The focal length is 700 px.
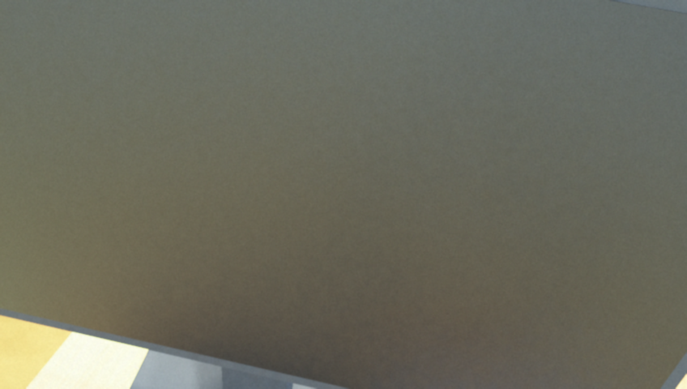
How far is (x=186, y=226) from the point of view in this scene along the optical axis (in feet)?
1.485

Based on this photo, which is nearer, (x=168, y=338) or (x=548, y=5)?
(x=548, y=5)

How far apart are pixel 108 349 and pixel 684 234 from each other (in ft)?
1.627

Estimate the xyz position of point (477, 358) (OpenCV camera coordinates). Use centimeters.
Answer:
(9.2, 11.2, 48.1)

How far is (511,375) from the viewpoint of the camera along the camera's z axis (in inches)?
19.13

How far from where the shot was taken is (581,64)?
325 mm

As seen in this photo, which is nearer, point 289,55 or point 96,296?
point 289,55

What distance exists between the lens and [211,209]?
43.8cm

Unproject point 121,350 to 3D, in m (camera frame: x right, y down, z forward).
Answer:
(-0.204, 0.144, 0.648)

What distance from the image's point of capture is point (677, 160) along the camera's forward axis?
348mm

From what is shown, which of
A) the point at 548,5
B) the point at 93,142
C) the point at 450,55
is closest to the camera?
the point at 548,5

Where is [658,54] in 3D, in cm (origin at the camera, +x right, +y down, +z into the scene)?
(14.1, -6.3, 31.5)

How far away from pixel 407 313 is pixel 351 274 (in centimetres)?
4.8

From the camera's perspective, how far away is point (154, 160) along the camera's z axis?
0.420m

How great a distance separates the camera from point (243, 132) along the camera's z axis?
1.287 ft

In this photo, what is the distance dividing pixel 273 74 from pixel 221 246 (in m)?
0.142

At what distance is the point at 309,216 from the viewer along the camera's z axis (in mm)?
425

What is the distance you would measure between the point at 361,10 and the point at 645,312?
0.250 m

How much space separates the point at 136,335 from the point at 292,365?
125 millimetres

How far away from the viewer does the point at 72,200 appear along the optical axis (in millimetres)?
458

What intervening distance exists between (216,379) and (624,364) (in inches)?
13.45

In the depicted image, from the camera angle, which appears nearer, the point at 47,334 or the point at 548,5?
the point at 548,5

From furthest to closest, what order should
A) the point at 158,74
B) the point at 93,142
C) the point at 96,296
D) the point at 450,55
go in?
the point at 96,296 → the point at 93,142 → the point at 158,74 → the point at 450,55
